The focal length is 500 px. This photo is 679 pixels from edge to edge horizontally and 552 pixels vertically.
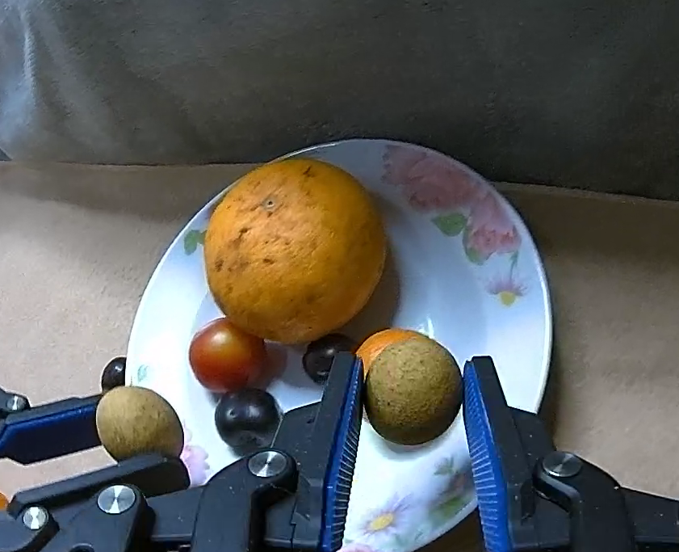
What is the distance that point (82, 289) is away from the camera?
0.295 m

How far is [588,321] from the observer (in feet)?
0.556

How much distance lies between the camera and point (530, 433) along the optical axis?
0.090m

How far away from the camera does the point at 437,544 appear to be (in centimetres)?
16.0

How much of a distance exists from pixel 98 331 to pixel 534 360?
0.242m

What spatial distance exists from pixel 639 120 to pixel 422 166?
9.0cm

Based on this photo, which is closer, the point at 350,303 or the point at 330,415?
the point at 330,415

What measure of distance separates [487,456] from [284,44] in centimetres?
15.7

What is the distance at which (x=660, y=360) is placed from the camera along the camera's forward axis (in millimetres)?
153

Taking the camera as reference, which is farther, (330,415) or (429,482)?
(429,482)

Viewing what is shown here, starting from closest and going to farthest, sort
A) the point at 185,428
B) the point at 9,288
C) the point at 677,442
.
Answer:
the point at 677,442 < the point at 185,428 < the point at 9,288

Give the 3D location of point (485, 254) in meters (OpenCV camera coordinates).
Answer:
(0.054, -0.008, 0.180)

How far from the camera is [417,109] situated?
18.4 cm

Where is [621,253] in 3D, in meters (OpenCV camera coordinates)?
(0.109, -0.008, 0.172)

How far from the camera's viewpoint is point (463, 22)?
0.453 feet

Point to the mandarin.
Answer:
(388,342)

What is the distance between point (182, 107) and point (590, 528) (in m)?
0.234

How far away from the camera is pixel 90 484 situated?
115 millimetres
